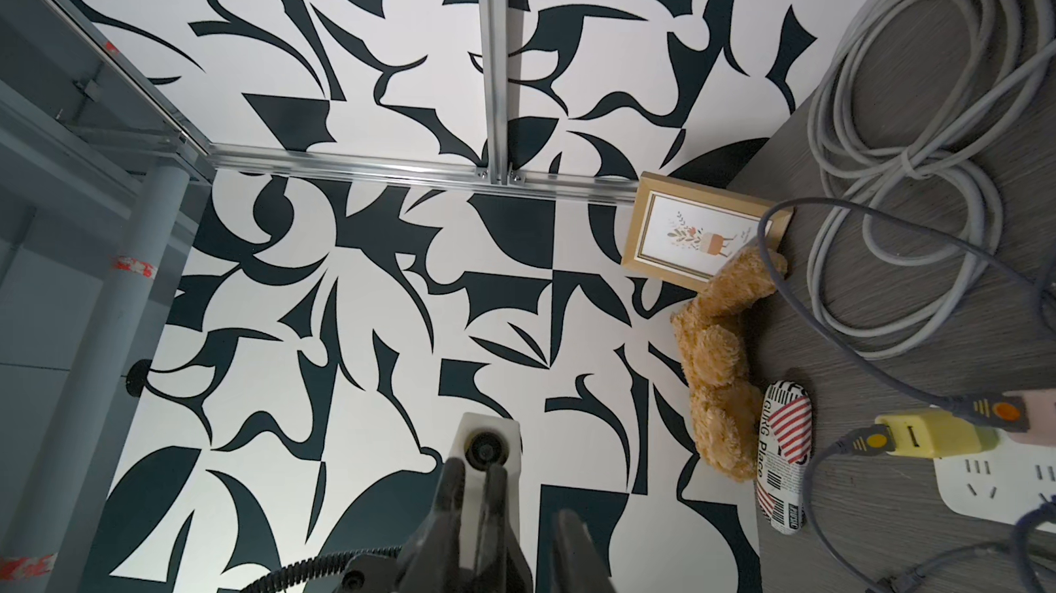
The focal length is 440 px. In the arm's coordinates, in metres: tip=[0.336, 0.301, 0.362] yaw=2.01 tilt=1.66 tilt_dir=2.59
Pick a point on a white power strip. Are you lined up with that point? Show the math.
White power strip: pixel (991, 485)
Where the gripper would land if lowered straight down: (516, 531)
Error right in the image ≈ 0.071 m
Error up in the image ≈ 0.203 m
Image right, in the arm's axes = (cos(yaw), sin(yaw)) = (cos(2.01), sin(2.01)) = (-0.425, 0.905)
Image up, in the arm's axes = (-sin(yaw), cos(yaw)) = (-0.905, -0.425)
Move = error right * image right + error up * image up = 0.071 * (-0.425, 0.905) + 0.203 * (-0.905, -0.425) = (-0.214, -0.022) m
Goal = tip + move = (0.336, 0.301) + (-0.214, -0.022) = (0.122, 0.279) m
Length of the move = sqrt((-0.214)^2 + (-0.022)^2) = 0.215 m
Lined up (within 0.02 m)? 0.215 >= 0.02, so no
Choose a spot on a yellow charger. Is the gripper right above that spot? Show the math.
Yellow charger: pixel (930, 433)
Where the gripper would land if lowered straight down: (516, 531)
Error right in the image ≈ 0.090 m
Error up in the image ≈ 0.181 m
Image right, in the arm's axes = (cos(yaw), sin(yaw)) = (cos(2.01), sin(2.01)) = (-0.425, 0.905)
Image up, in the arm's axes = (-sin(yaw), cos(yaw)) = (-0.905, -0.425)
Move = error right * image right + error up * image up = 0.090 * (-0.425, 0.905) + 0.181 * (-0.905, -0.425) = (-0.202, 0.005) m
Goal = tip + move = (0.336, 0.301) + (-0.202, 0.005) = (0.134, 0.306) m
Length of the move = sqrt((-0.202)^2 + 0.005^2) = 0.202 m
Lined up (within 0.02 m)? 0.202 >= 0.02, so no
